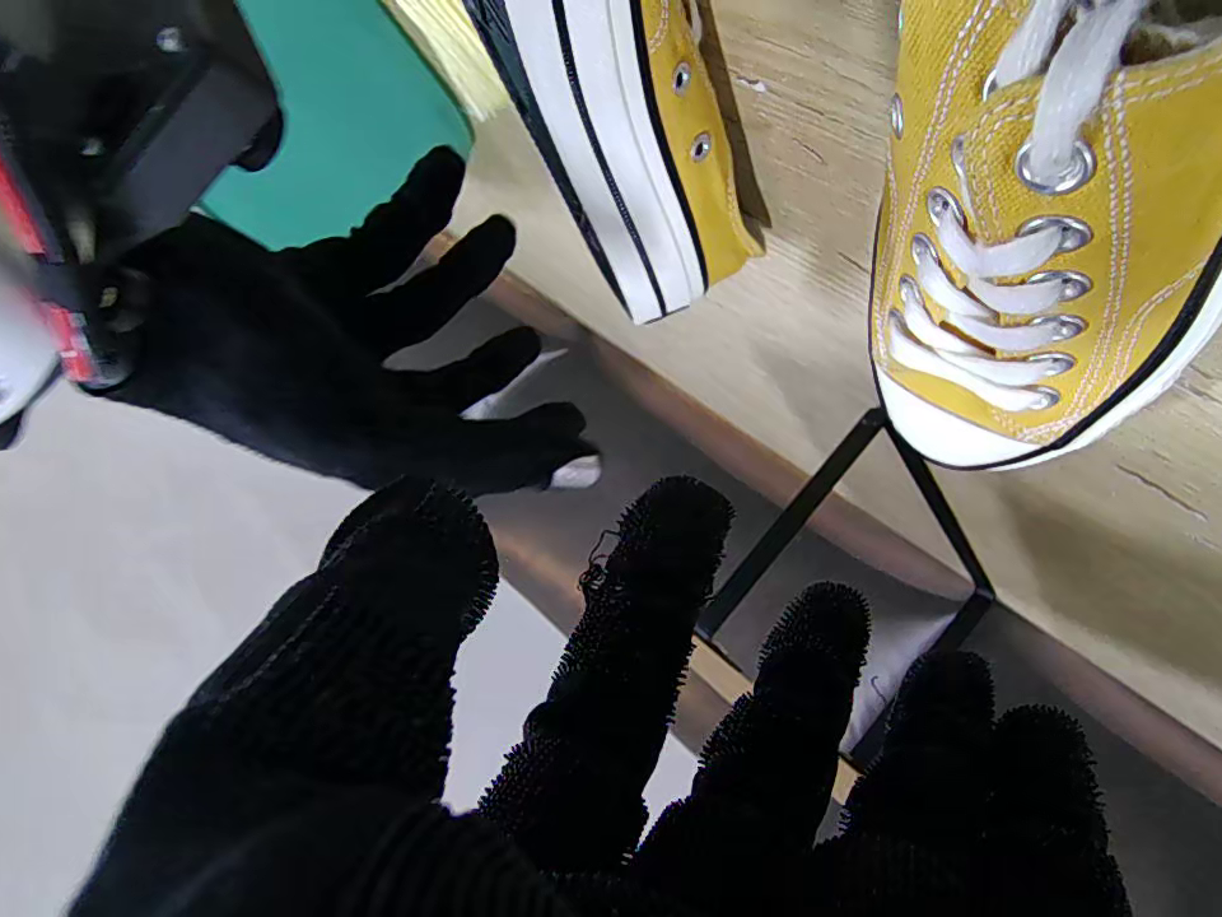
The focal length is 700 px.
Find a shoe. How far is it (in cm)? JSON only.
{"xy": [598, 61], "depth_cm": 19.4}
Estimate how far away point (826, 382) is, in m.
0.380
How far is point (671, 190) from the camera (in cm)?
23.7
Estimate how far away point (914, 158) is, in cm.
14.3
